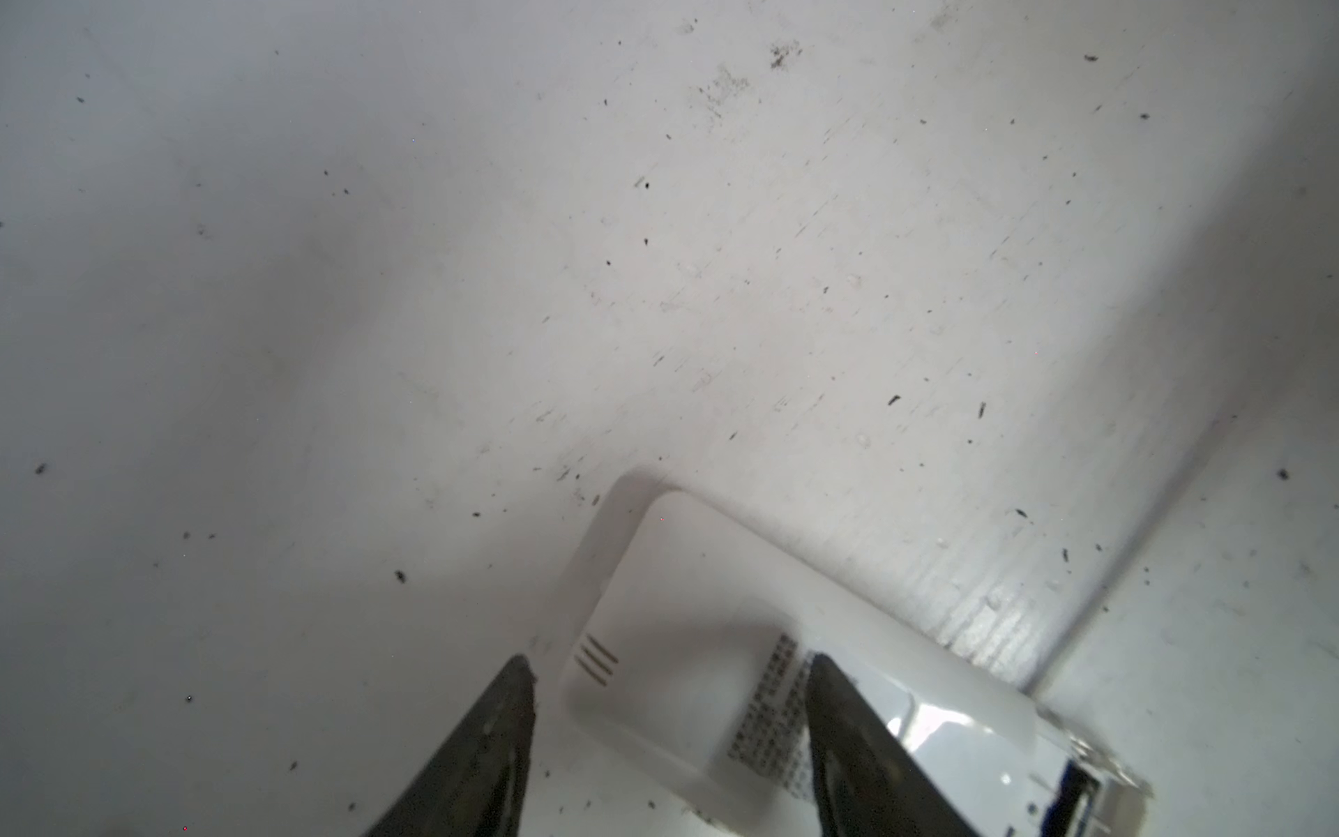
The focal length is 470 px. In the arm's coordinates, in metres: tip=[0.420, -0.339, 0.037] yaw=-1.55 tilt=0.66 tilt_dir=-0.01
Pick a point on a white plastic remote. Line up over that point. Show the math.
White plastic remote: at (689, 602)
Going straight down, the gripper lands at: (661, 670)
Error right in the image ≈ 0.006 m
Error up in the image ≈ 0.013 m
Image right, in the arm's axes = (cos(yaw), sin(yaw)) = (cos(-1.55), sin(-1.55)) = (0.021, -1.000)
Image up, in the arm's axes = (-sin(yaw), cos(yaw)) = (1.000, 0.021)
Move = error right × image right + error up × image up = 0.006 × (0.021, -1.000) + 0.013 × (1.000, 0.021) = (0.013, -0.006) m
New position = tip + move = (0.420, -0.339) + (0.013, -0.006) = (0.433, -0.345) m
Distance to move = √(0.013² + (-0.006)²) = 0.014 m
Already lined up (within 0.02 m)? 0.014 < 0.02, so yes
